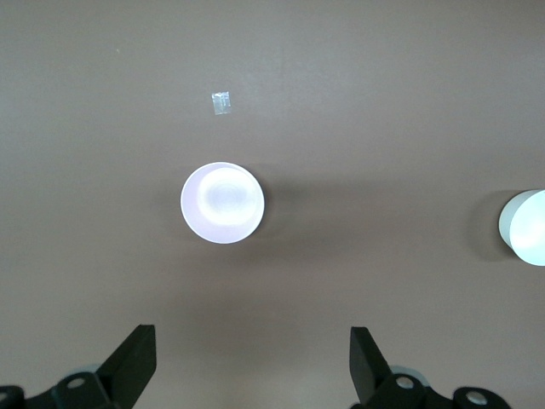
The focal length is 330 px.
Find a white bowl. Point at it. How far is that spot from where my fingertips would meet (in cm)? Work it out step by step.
Where the fingertips would meet: at (254, 333), depth ≈ 16.4 cm
White bowl: at (525, 227), depth ≈ 50.8 cm
Ahead = object depth − fingertip depth = 50.8 − 16.4 = 34.4 cm
Right of the fingertips ≈ 40.0 cm
Down from the fingertips ≈ -3.3 cm
Distance = √(ahead² + right² + down²) = √(34.4² + 40.0² + (-3.3)²) = 52.9 cm
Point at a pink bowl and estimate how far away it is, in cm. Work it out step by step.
Location: (222, 204)
Opposite edges: (180, 202), (264, 202)
Apparent span = 264 − 180 = 84 px
Real span ≈ 12.3 cm
Distance from the camera = focal length × real span ÷ apparent span = 330 × 12.3 ÷ 84 = 48.3 cm
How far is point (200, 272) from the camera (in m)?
0.54
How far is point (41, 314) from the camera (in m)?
0.57
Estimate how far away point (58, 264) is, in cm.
54.2
